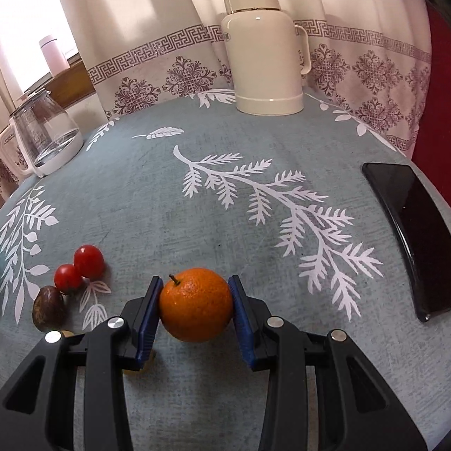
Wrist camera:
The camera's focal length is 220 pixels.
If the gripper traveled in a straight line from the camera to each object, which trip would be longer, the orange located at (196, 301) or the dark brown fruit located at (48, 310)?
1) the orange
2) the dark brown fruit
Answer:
2
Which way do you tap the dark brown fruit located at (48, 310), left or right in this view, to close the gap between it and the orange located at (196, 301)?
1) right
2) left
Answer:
1
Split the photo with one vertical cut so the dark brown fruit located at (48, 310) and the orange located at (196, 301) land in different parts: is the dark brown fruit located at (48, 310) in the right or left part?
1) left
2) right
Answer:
1
